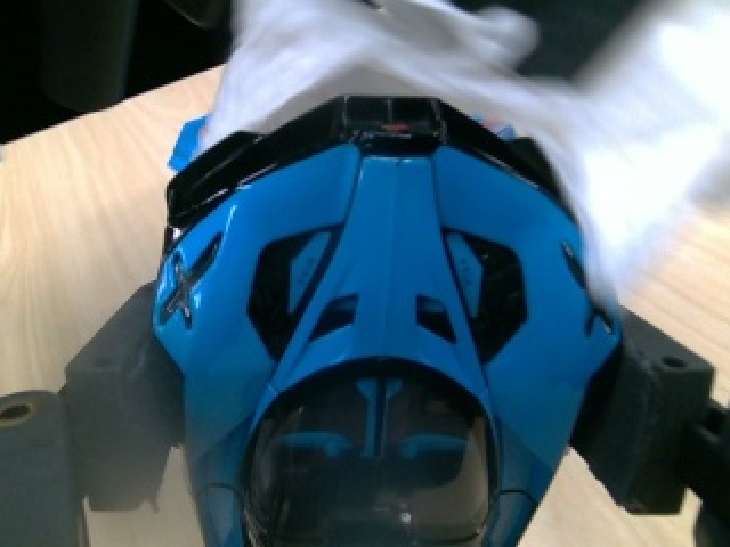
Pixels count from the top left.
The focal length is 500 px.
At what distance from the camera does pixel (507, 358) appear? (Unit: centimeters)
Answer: 7.0 cm.
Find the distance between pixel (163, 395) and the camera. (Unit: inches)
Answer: 2.8 in.
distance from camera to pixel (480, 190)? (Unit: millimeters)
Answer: 63 mm.
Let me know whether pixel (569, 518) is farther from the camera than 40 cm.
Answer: No.
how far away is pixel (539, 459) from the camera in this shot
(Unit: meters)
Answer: 0.076 m.
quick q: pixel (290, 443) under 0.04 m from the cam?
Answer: No.
